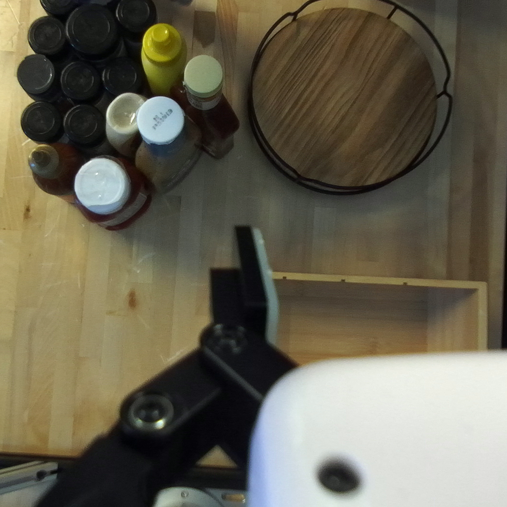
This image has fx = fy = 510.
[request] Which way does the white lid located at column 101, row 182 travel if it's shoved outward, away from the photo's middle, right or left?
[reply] left
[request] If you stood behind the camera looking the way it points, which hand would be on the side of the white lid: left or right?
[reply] left
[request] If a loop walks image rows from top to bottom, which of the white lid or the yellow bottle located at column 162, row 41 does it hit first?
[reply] the yellow bottle
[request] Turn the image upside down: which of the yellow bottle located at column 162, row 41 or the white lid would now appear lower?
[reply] the yellow bottle
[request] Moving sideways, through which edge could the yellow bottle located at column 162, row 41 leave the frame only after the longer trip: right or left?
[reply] right
